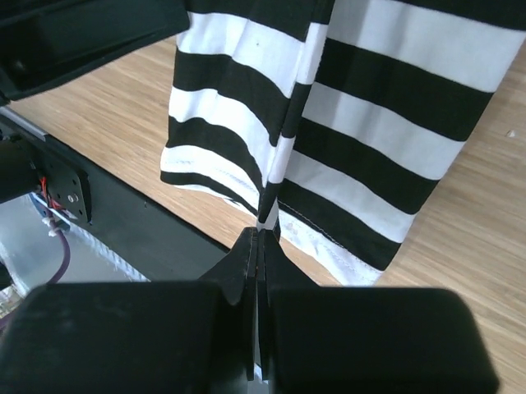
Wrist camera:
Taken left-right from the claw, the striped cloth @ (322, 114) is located three centimetres right.
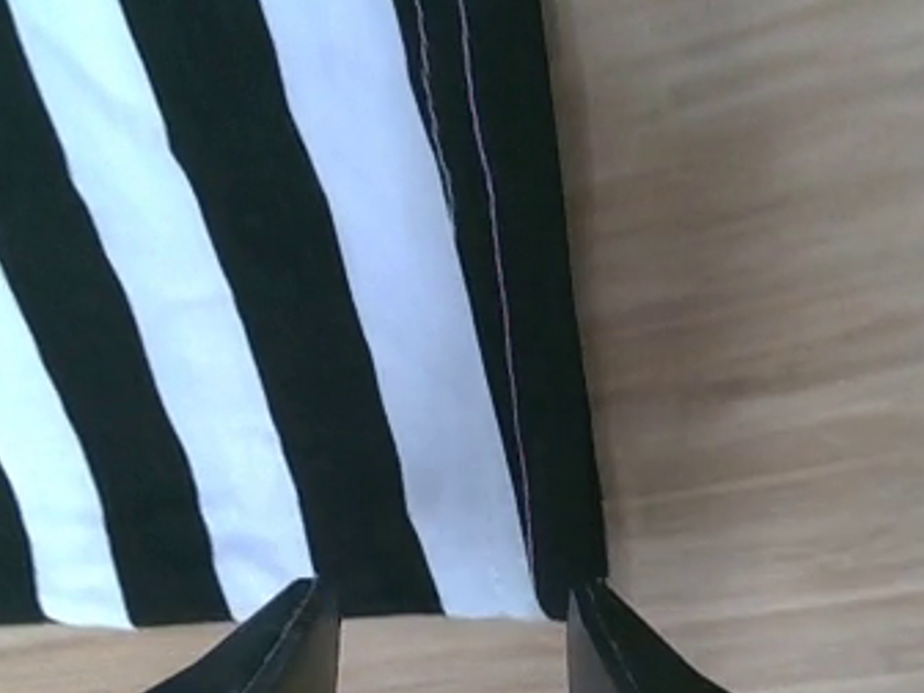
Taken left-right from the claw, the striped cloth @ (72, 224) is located six centimetres left.
